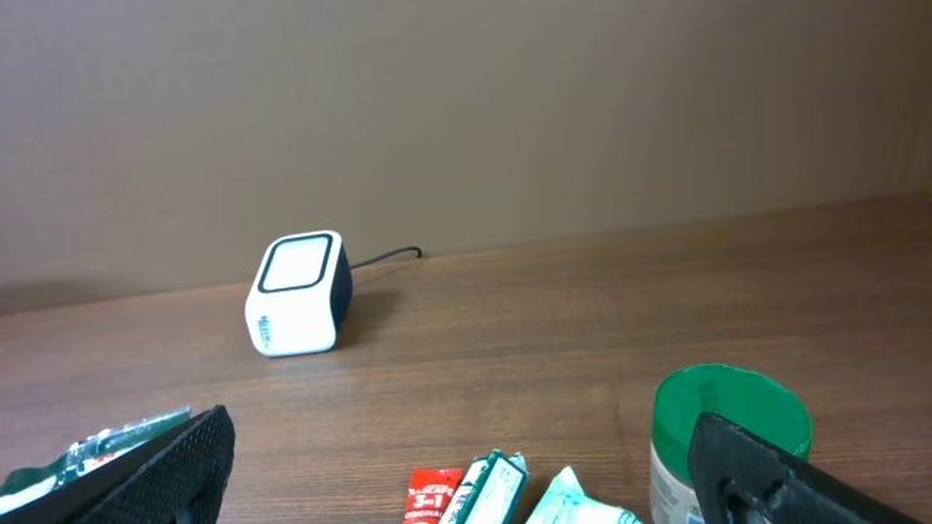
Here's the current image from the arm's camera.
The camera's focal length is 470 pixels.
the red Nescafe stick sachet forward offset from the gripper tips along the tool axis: 13.2 cm
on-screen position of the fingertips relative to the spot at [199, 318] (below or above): below
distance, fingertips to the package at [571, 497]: 19.4 cm
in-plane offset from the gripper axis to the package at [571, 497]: 5.9 cm to the right and 15.0 cm down
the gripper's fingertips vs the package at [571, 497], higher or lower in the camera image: higher
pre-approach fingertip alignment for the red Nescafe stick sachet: 1.7 cm to the left and 17.0 cm down
